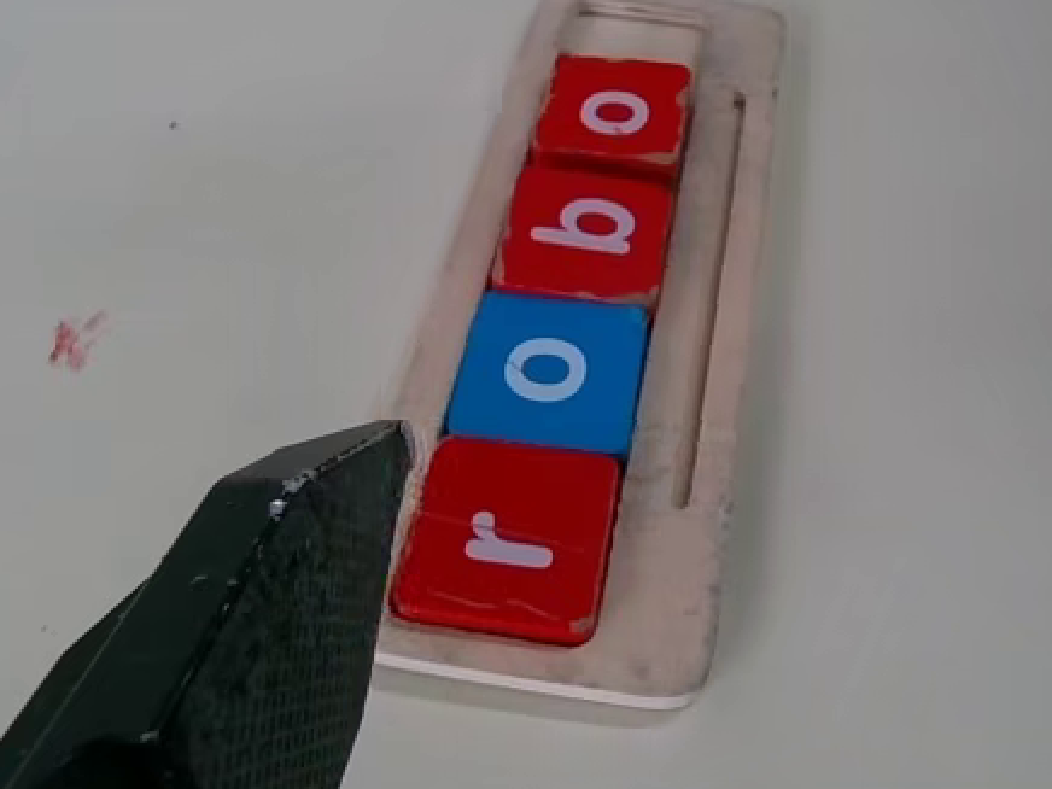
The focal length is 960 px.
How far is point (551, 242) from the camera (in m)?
0.185
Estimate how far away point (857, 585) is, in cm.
16.0
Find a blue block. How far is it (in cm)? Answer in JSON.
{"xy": [551, 367], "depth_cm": 17.1}
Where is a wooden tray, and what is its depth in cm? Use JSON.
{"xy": [647, 652], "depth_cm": 14.9}
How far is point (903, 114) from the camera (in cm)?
22.0
